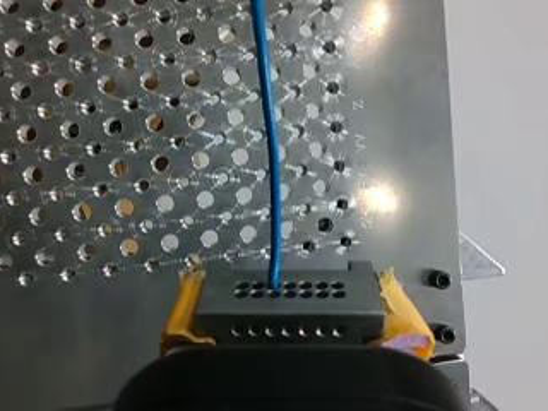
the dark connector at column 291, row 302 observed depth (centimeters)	11.3
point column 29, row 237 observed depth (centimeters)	25.3
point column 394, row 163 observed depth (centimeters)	27.0
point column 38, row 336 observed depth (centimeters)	25.6
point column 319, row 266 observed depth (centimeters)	26.9
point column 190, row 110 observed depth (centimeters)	25.7
